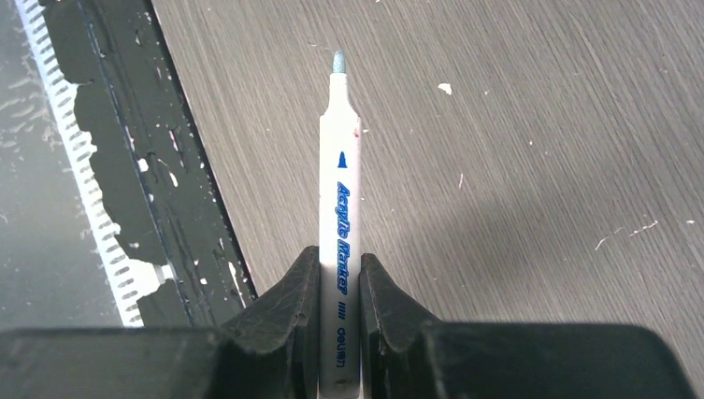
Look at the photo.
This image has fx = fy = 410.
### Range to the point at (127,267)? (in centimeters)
34 centimeters.

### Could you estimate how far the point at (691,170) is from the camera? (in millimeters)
Looks like 244 millimeters.

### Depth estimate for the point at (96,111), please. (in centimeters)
About 36 centimeters.

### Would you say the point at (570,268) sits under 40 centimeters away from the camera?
Yes.

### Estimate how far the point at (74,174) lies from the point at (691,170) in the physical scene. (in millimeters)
Approximately 471 millimeters.

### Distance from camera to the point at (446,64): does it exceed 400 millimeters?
No.

